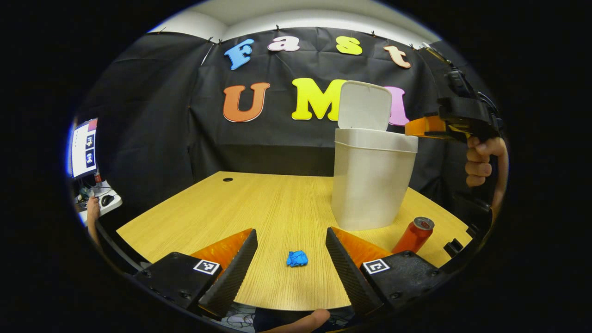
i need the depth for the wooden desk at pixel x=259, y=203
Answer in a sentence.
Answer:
The z-distance from the camera to the wooden desk at pixel x=259, y=203 is 0.438m.
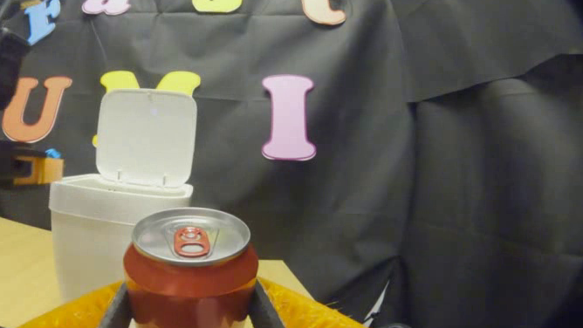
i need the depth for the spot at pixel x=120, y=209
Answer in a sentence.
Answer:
The z-distance from the camera to the spot at pixel x=120, y=209 is 0.289m.
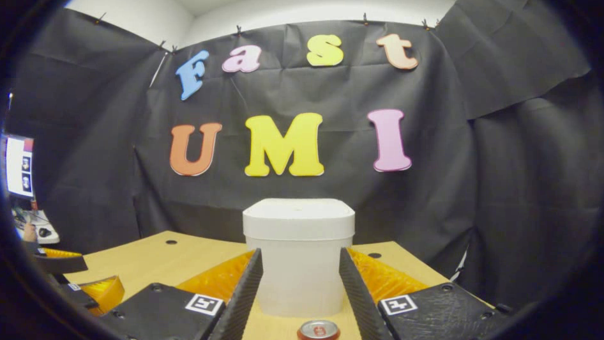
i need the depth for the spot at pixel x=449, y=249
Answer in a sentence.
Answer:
The z-distance from the camera to the spot at pixel x=449, y=249 is 0.691m.
